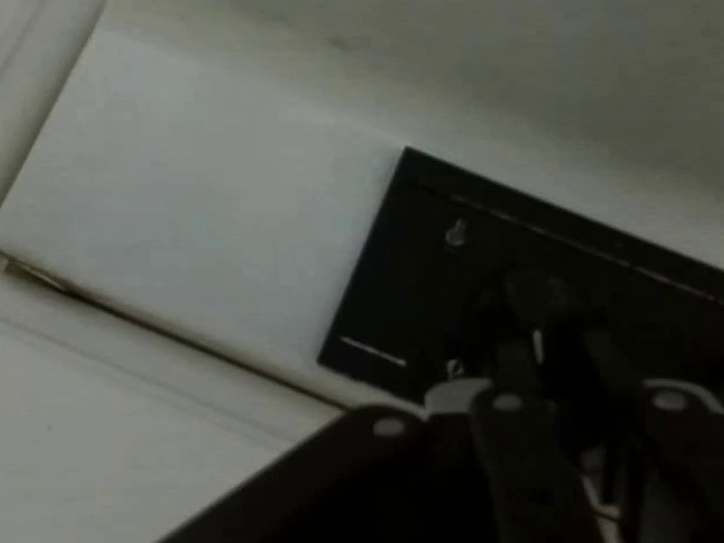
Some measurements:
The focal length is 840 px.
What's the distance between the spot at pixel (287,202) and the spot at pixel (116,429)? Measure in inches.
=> 2.4 in
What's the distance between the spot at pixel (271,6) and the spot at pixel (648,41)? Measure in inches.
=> 3.1 in
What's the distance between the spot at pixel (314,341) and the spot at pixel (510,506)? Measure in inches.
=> 3.6 in
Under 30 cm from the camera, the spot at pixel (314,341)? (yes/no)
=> yes
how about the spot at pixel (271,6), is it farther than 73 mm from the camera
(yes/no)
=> yes
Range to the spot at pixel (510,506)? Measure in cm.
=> 9.5 cm
